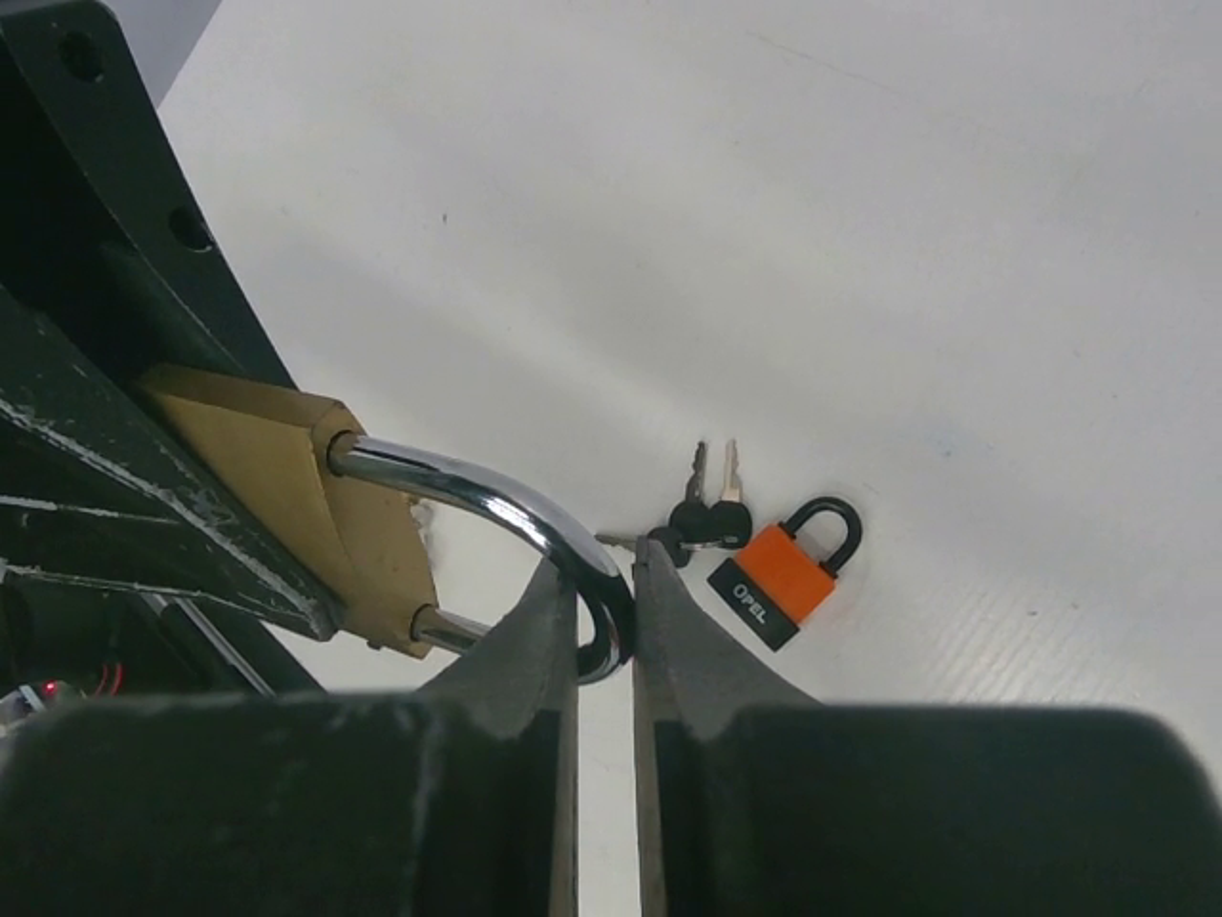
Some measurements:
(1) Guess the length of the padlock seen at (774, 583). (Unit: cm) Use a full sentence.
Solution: Along its longest axis, the padlock seen at (774, 583) measures 7.1 cm.
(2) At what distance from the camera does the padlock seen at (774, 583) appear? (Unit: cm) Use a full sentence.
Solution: The padlock seen at (774, 583) lies at roughly 33.8 cm from the camera.
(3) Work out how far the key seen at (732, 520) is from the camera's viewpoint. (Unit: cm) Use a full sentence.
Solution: Measured from the camera, the key seen at (732, 520) is 36.3 cm away.
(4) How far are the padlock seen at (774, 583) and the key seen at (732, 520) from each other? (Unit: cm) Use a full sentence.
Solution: From the padlock seen at (774, 583) to the key seen at (732, 520) it is 4.0 cm.
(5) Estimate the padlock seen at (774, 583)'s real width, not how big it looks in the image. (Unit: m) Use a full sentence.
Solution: The padlock seen at (774, 583) is roughly 0.041 m across.
